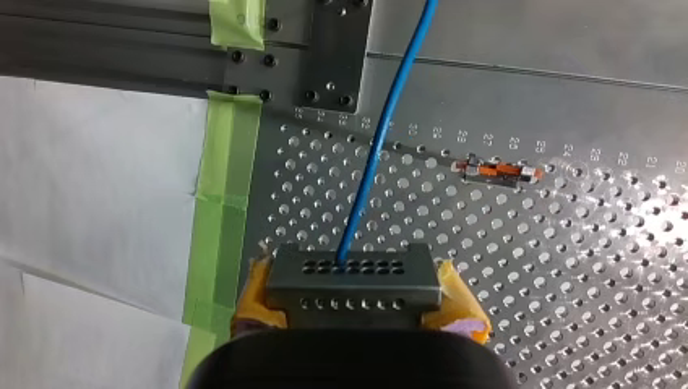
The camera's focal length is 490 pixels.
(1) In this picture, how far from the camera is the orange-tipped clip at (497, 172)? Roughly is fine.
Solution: 0.25 m
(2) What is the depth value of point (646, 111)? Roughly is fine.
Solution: 0.37 m
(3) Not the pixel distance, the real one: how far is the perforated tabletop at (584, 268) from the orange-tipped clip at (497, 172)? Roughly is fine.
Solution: 0.19 m
